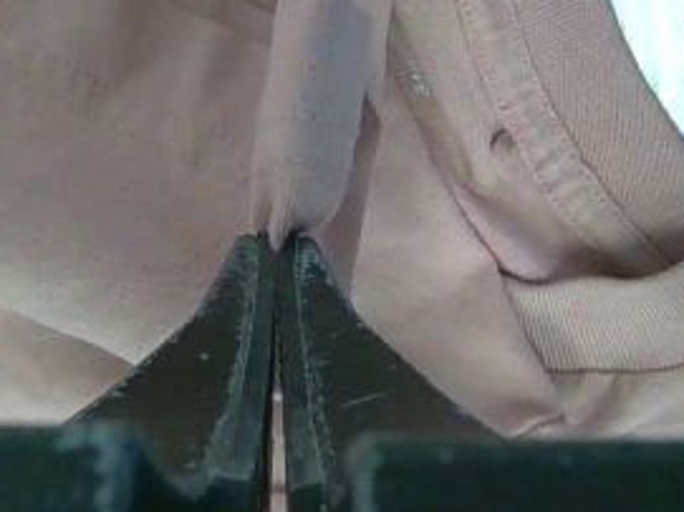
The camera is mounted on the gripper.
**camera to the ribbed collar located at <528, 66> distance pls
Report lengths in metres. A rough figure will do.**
0.19m

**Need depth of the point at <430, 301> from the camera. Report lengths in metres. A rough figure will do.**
0.21m

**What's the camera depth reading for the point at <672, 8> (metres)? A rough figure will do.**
0.18m

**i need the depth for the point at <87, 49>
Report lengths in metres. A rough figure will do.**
0.19m

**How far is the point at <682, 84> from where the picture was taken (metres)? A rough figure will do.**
0.19m

